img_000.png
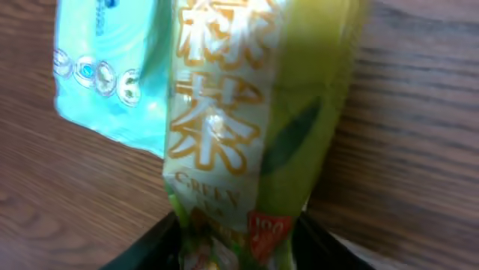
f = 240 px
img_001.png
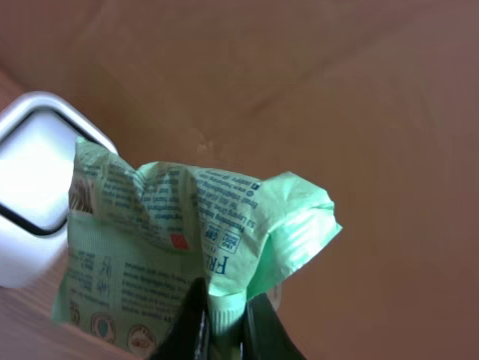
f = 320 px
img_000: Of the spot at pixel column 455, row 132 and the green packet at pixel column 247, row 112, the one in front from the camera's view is the green packet at pixel column 247, row 112.
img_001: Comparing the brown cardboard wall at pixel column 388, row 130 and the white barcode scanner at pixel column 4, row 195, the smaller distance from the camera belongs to the white barcode scanner.
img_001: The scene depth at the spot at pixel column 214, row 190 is 0.10 meters.
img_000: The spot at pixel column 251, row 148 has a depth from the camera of 0.06 meters.
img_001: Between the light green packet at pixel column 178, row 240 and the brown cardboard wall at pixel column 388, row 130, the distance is 0.23 meters.
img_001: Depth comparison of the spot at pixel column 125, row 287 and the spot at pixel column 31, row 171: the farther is the spot at pixel column 31, row 171.
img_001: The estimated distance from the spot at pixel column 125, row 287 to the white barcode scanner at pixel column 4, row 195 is 0.16 meters.
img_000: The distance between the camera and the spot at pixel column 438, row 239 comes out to 0.09 meters.
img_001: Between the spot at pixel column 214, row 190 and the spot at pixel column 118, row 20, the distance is 0.24 meters.
